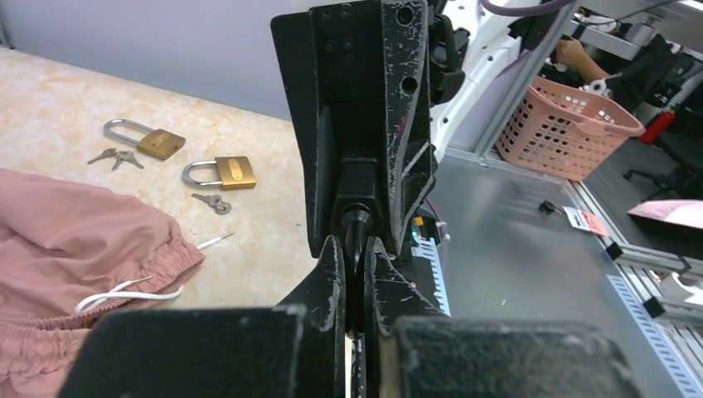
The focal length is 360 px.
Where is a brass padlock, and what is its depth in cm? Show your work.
Location: (162, 143)
Edge pixels: (105, 123), (177, 150)
Apparent span = √((177 - 105)² + (150 - 123)²) = 77 px
Actual span ≈ 12.6 cm
Distance from the camera = focal length × actual span / apparent span = 360 × 12.6 / 77 = 58.9 cm
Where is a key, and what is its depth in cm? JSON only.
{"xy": [110, 151], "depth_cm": 52.5}
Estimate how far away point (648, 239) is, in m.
2.420
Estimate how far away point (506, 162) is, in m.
0.862
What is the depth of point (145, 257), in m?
0.382
